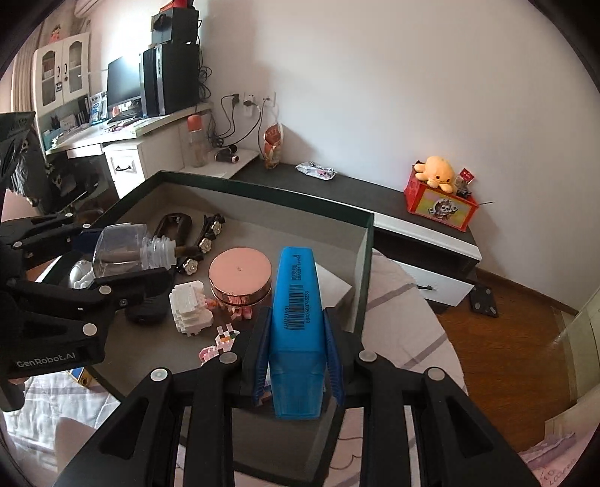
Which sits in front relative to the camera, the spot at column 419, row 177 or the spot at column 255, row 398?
The spot at column 255, row 398
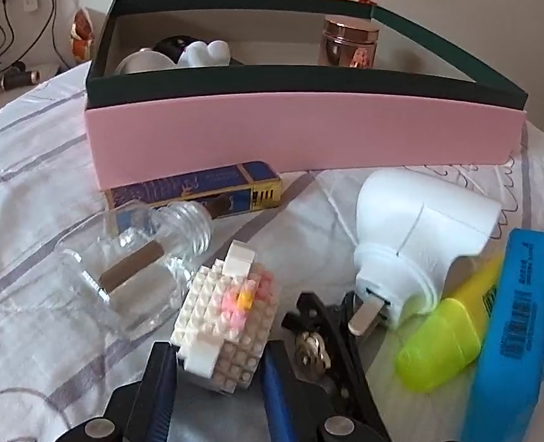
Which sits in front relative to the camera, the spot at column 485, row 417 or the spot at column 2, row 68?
The spot at column 485, row 417
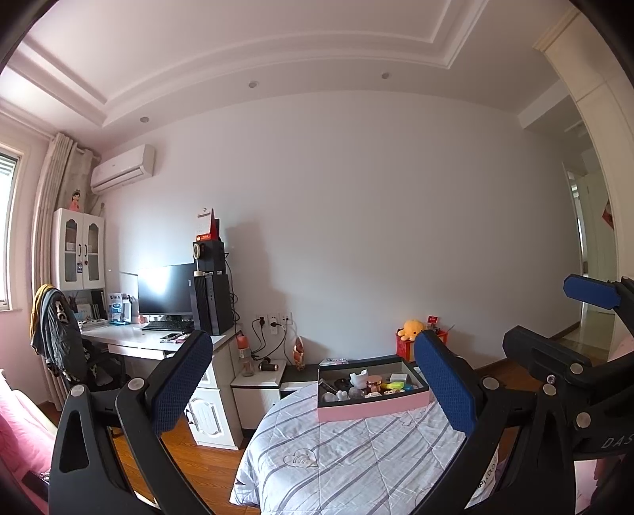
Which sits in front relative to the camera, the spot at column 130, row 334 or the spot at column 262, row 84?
The spot at column 130, row 334
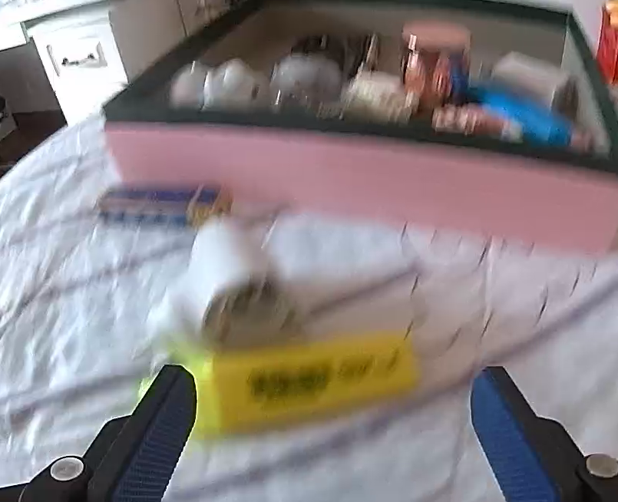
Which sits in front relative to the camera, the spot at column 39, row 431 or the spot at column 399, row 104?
The spot at column 39, row 431
